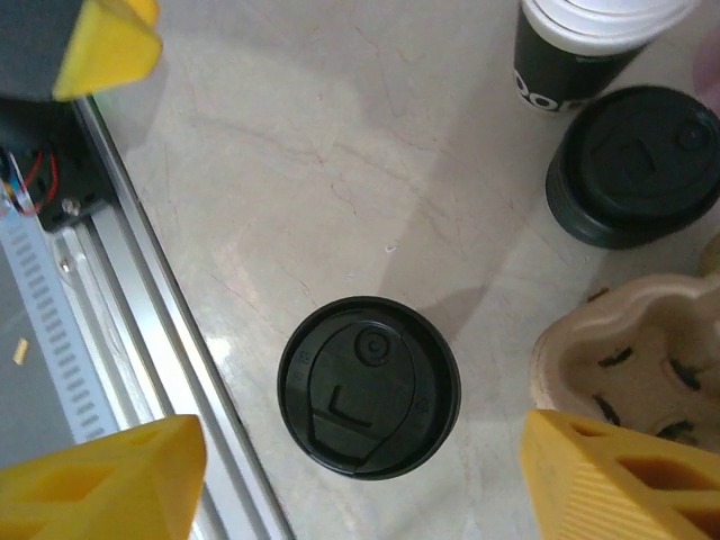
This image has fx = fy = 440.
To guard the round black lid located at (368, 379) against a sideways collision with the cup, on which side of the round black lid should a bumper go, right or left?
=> Right.
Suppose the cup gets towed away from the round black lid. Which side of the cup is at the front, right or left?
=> Right.
